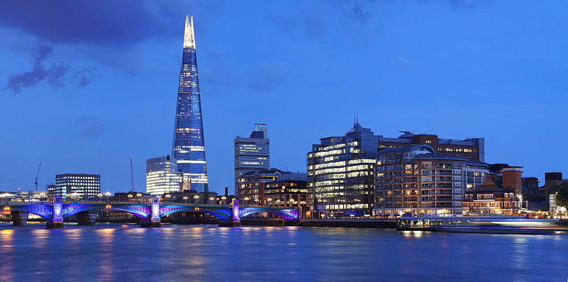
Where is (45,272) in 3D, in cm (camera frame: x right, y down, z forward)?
(-2151, 1187, 6303)

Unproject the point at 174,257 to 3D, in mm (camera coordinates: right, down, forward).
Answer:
(-12394, 13098, 78750)

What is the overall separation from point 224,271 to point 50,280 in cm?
1500

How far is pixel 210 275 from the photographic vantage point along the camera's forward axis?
59969 millimetres

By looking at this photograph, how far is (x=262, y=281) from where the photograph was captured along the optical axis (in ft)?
181

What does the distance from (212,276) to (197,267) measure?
7.60m

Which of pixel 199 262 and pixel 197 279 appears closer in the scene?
pixel 197 279

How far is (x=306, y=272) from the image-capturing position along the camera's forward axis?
202 feet

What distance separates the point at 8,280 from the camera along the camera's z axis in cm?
5631

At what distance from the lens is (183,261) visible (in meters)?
72.8

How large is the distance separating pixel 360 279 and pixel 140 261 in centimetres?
2747

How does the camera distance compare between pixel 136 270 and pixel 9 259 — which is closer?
pixel 136 270

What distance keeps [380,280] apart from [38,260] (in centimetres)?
3906

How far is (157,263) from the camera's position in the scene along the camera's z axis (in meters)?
70.9

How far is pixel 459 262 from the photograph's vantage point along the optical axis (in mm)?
70500

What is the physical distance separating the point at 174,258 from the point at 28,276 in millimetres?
19212

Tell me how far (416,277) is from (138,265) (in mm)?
27788

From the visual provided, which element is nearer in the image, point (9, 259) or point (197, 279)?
point (197, 279)

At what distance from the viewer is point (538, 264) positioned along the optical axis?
228 ft

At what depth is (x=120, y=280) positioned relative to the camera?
185ft

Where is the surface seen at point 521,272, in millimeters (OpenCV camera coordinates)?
(21082, 11662, 61938)
